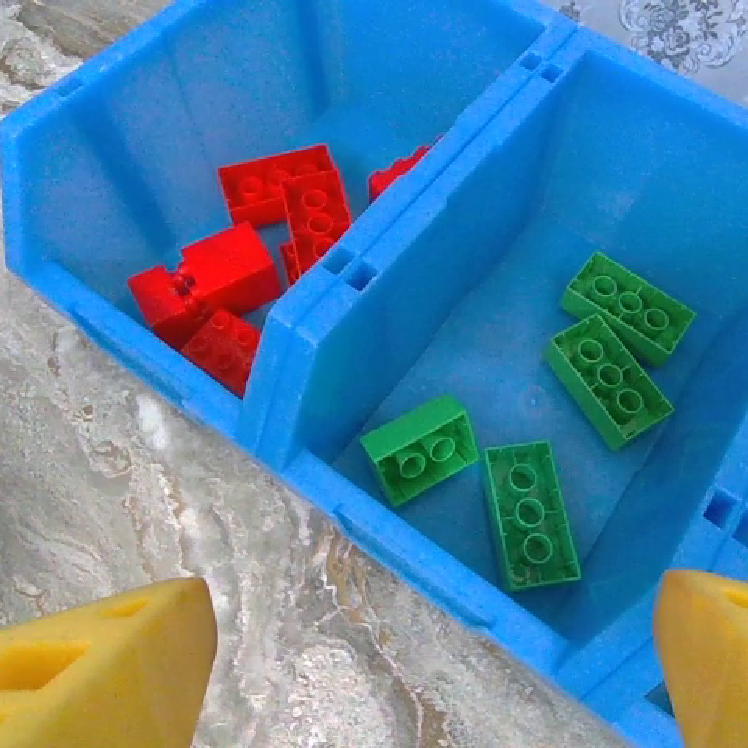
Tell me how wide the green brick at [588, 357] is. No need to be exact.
0.04m
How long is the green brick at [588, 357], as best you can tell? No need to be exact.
0.06m
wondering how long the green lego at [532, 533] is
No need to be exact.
0.06m
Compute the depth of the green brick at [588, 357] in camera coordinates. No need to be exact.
0.32m
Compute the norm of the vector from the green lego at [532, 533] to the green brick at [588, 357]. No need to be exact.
0.10m
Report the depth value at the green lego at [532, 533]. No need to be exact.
0.27m
